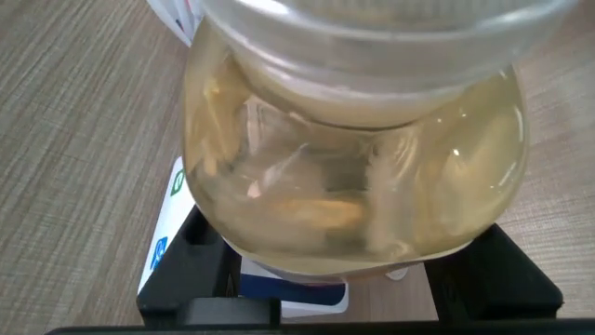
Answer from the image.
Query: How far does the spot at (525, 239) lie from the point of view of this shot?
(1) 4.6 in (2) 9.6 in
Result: 2
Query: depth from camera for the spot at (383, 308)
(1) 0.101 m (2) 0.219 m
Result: 2
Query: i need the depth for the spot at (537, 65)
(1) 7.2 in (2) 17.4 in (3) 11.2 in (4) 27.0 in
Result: 3
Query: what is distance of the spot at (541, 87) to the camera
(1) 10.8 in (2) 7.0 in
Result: 1
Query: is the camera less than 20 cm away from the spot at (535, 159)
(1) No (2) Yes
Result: 1
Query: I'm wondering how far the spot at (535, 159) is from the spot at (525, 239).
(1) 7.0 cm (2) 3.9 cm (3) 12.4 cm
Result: 1
